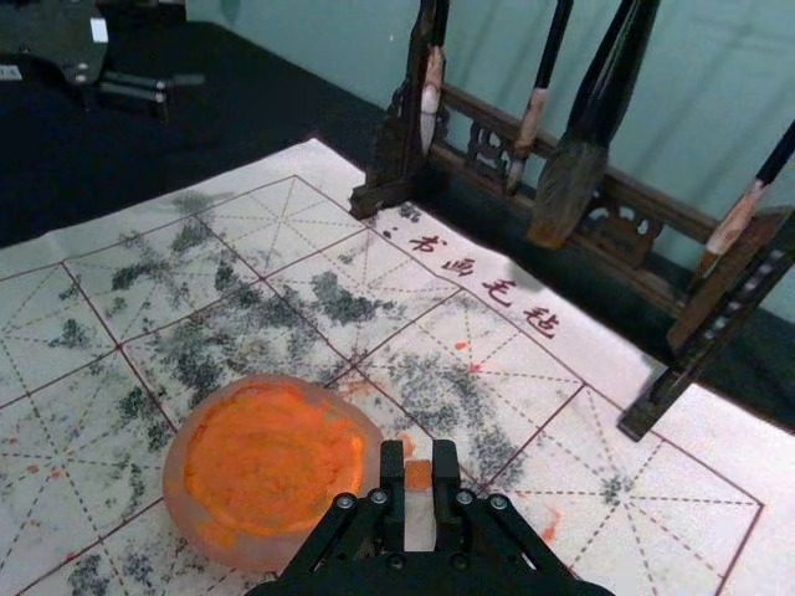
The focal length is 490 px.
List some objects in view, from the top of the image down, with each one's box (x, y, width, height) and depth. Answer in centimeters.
- dark wooden brush rack: [352, 0, 443, 441]; 28.0 cm
- calligraphy brush: [506, 0, 67, 194]; 28.4 cm
- calligraphy brush: [528, 0, 132, 248]; 25.8 cm
- calligraphy brush: [420, 0, 28, 155]; 31.9 cm
- calligraphy brush: [688, 120, 107, 169]; 22.0 cm
- white calligraphy felt mat: [0, 140, 795, 456]; 29.9 cm
- orange paint dish: [164, 375, 217, 197]; 22.7 cm

